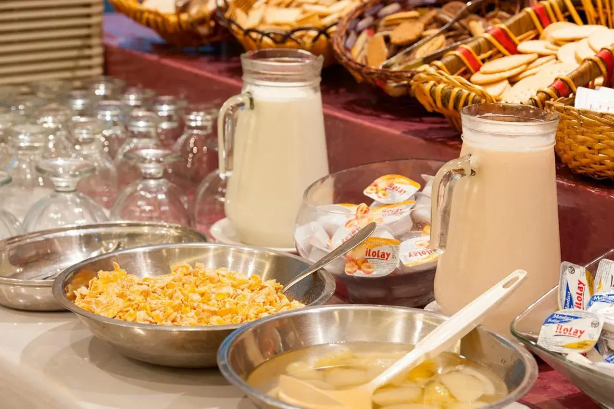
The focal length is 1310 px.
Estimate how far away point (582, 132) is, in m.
1.29
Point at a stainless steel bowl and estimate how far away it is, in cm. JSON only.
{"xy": [365, 329], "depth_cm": 119.4}
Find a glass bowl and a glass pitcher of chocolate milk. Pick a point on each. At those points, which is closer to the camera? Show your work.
Glass bowl: pixel (388, 244), depth ≈ 133.3 cm
Glass pitcher of chocolate milk: pixel (496, 210), depth ≈ 121.1 cm
Depths: 121.1 < 133.3
Answer: glass pitcher of chocolate milk
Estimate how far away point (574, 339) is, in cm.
110.3
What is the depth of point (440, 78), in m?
1.47
